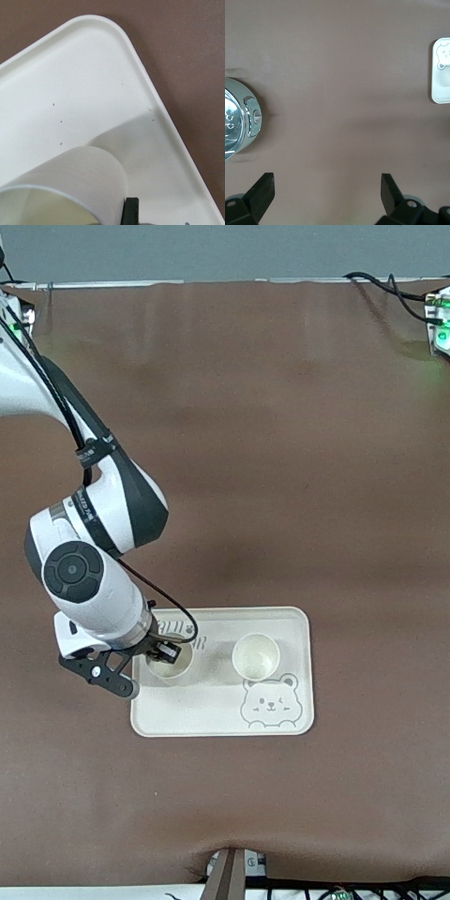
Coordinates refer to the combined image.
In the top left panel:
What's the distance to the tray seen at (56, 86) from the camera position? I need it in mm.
217 millimetres.
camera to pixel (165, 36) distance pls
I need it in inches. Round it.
8 inches.
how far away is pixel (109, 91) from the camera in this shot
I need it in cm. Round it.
21 centimetres.
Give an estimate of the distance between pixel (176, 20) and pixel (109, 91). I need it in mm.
73 millimetres.
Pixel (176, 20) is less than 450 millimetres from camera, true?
Yep.
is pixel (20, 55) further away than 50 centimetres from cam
Nope.
